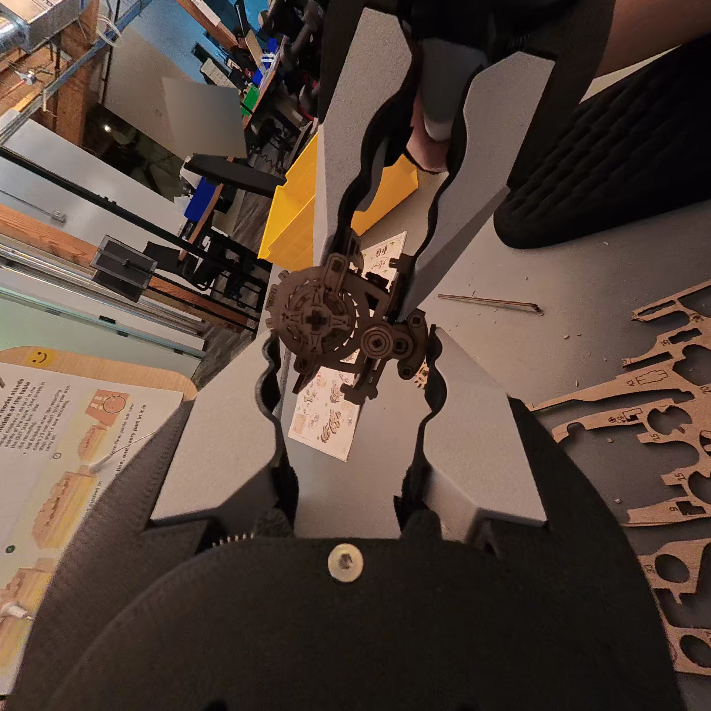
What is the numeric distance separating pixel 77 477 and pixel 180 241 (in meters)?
1.806

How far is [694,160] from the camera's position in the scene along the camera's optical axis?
17.9cm

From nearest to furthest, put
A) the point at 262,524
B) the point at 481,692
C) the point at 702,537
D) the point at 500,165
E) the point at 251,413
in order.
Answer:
the point at 481,692
the point at 262,524
the point at 251,413
the point at 500,165
the point at 702,537

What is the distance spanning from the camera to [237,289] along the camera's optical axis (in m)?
2.455

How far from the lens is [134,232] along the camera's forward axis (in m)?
4.503

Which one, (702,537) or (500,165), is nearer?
(500,165)

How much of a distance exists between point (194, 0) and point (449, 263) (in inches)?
275.86

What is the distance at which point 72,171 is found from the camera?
168.37 inches

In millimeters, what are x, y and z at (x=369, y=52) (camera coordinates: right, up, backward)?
(5, 112, -110)

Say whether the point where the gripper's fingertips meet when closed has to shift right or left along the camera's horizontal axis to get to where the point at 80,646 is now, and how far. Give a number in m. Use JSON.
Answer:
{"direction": "left", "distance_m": 0.041}

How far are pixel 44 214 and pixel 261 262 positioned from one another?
11.912 ft

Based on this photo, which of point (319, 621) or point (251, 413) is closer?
point (319, 621)

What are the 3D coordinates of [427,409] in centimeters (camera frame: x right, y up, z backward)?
(6.7, -5.0, -27.7)

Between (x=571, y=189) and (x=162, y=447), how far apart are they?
12.10 inches

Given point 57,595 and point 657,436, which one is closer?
point 57,595

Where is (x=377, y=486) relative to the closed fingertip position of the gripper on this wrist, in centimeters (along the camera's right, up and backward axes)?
(2.2, -14.1, -13.6)

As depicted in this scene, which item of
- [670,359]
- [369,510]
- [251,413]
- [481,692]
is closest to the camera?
[481,692]

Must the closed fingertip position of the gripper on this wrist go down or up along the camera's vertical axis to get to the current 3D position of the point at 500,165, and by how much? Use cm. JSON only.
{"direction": "up", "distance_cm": 5.5}

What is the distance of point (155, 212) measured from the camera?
4892mm

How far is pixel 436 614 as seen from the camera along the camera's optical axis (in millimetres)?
44

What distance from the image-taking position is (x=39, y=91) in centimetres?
409.5

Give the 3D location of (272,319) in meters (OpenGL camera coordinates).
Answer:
(-0.036, 0.016, -0.131)

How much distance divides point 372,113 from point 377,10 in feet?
0.111

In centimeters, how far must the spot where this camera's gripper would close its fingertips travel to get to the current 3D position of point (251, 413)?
8.0

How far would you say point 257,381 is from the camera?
97mm

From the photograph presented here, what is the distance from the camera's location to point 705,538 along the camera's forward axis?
0.140 meters
